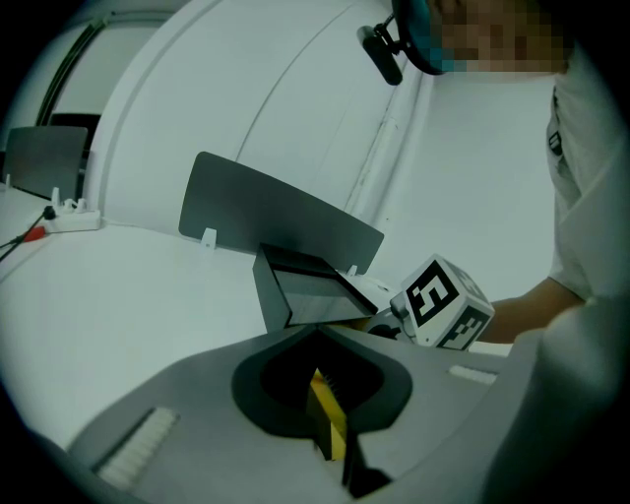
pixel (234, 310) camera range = 22 centimetres.
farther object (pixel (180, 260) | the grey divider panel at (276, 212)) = The grey divider panel at (276, 212).
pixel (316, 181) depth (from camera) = 59 centimetres.
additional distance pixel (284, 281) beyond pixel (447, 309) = 18 centimetres.
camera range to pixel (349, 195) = 68 centimetres.
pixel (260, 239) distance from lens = 45 centimetres.
